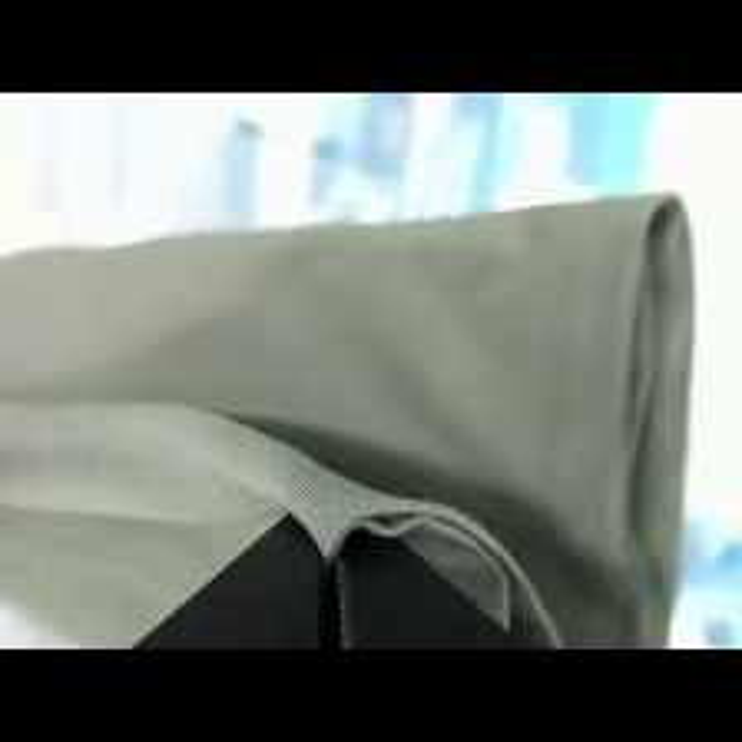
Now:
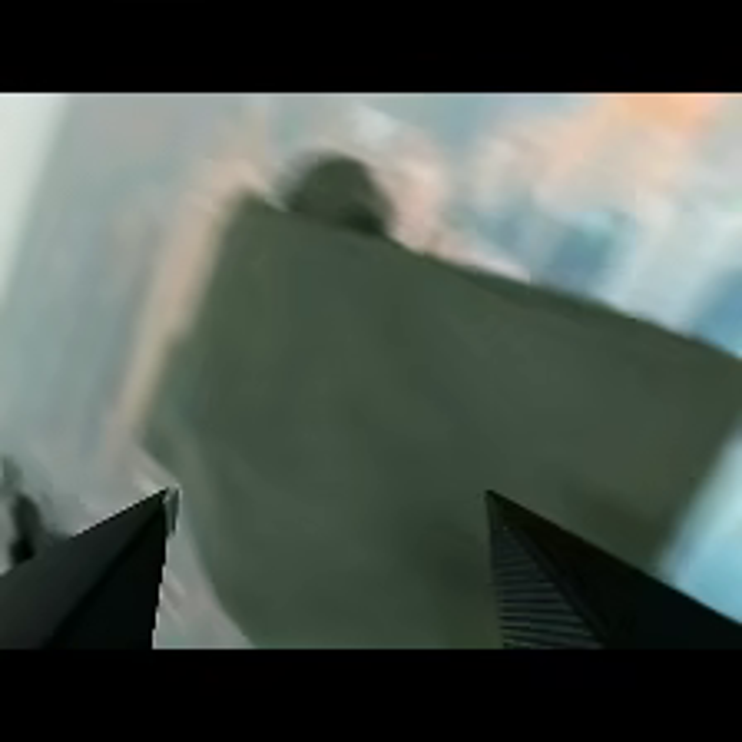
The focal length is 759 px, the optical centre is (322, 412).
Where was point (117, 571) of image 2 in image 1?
on the gripper
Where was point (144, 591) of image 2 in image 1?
on the gripper
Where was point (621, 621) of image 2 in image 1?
on the gripper
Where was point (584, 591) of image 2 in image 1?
on the gripper
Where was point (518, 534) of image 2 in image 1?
on the gripper
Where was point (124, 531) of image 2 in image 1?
on the gripper
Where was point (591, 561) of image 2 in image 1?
on the gripper
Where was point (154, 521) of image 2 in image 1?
on the gripper
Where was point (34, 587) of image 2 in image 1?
on the gripper
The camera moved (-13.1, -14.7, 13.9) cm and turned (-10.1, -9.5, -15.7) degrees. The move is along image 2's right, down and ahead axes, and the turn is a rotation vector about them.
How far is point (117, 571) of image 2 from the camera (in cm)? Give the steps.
Match in image 1: it moves with the camera, so can't triangulate
Estimated depth ≈ 15.9 cm
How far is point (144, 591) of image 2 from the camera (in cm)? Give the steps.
Match in image 1: it moves with the camera, so can't triangulate
Estimated depth ≈ 17.8 cm
